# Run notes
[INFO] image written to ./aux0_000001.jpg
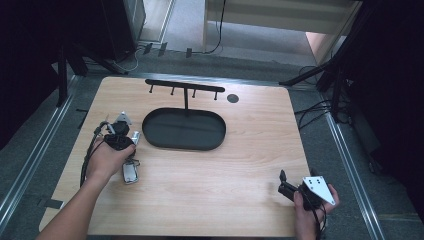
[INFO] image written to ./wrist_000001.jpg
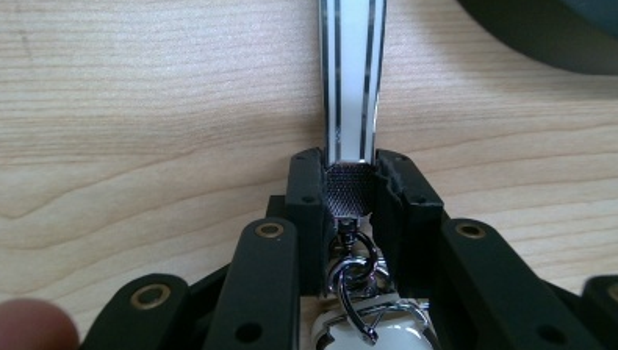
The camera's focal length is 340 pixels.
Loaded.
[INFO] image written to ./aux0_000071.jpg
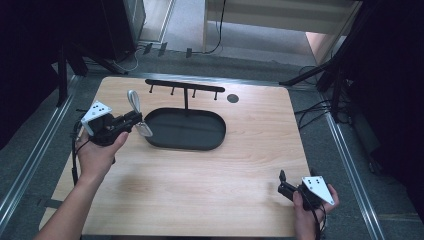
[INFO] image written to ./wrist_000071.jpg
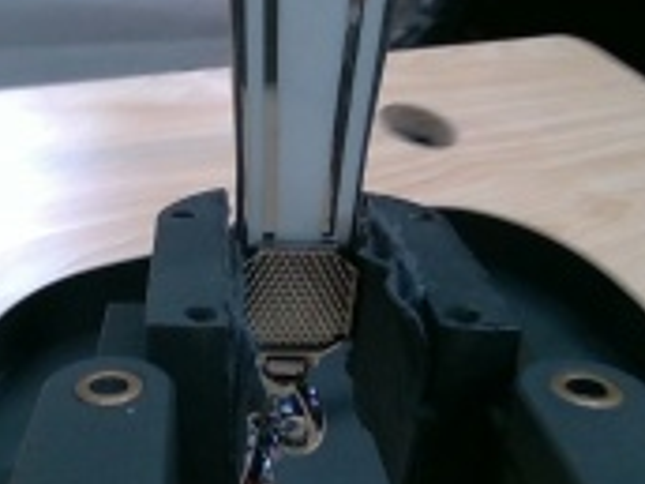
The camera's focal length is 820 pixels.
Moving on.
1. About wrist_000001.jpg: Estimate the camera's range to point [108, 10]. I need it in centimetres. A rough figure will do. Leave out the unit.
10
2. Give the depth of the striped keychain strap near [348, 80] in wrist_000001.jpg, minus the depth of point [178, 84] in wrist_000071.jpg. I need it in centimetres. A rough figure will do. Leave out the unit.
-38
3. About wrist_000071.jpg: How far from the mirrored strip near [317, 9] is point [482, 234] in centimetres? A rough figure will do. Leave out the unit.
32
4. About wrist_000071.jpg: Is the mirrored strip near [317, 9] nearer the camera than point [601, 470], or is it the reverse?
point [601, 470]
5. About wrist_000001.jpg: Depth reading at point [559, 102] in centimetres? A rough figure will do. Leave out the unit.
11
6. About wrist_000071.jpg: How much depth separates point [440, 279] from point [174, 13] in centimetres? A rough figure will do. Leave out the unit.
197
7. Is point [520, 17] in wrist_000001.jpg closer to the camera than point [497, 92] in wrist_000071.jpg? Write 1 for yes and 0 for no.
1
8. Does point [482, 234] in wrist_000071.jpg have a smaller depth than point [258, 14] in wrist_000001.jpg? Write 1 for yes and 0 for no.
0
